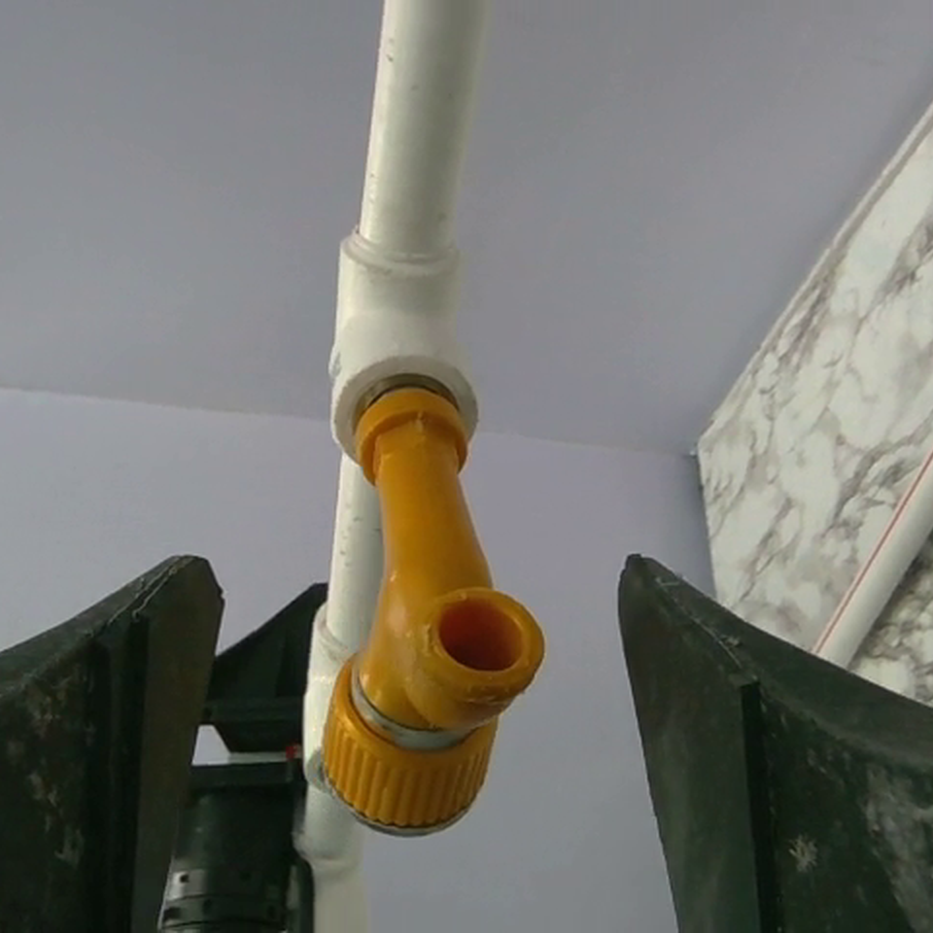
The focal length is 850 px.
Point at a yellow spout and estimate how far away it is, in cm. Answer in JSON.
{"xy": [449, 659], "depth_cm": 13.5}
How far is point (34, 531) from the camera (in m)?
0.863
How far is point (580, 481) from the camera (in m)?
0.987
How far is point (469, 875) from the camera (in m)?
0.755
